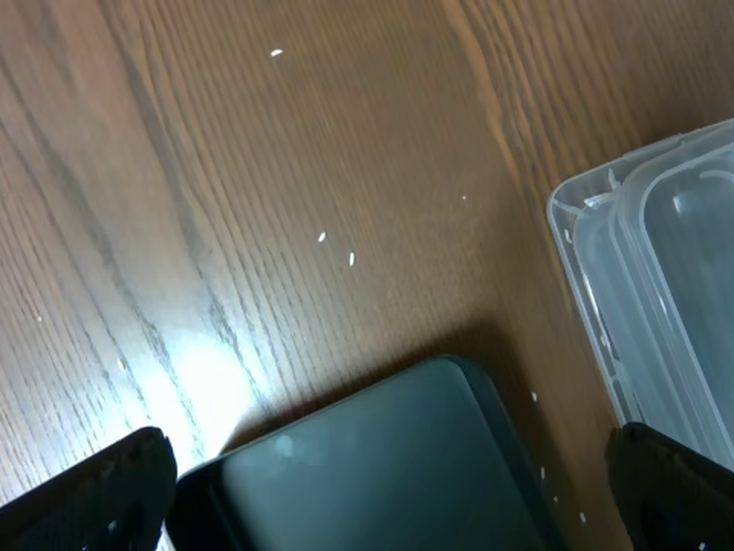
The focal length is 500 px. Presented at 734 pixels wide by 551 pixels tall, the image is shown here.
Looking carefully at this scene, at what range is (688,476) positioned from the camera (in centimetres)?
6.6

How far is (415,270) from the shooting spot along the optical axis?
11.57 inches

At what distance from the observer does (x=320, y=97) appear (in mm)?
295

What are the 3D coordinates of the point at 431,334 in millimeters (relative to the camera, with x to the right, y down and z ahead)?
(39, 35, 294)

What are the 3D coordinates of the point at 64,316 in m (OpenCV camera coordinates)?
(-0.180, 0.024, 0.302)

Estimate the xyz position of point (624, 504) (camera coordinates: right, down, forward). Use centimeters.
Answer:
(4.5, 4.0, 8.4)

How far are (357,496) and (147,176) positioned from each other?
0.746 ft

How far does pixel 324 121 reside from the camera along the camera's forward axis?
295 mm

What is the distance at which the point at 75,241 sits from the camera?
0.301 metres

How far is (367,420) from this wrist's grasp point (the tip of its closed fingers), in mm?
206

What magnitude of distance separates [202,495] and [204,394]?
59mm

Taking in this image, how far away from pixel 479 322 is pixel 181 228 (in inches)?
7.30

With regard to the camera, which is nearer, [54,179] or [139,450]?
[139,450]

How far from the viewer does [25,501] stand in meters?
0.068

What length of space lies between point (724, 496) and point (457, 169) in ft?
0.817

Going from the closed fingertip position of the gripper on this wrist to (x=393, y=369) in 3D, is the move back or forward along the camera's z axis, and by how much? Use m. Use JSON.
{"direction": "forward", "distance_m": 0.200}

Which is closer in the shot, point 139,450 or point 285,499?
point 139,450

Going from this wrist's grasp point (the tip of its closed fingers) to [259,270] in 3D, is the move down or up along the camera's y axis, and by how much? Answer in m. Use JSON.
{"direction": "up", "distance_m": 0.037}

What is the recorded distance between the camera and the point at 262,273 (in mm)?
297

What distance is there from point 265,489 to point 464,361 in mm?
141

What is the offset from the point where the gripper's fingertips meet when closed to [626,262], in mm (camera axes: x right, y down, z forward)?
(123, -40, 140)

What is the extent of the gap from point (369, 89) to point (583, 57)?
129mm

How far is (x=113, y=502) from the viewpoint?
0.263 ft

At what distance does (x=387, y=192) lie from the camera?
294mm
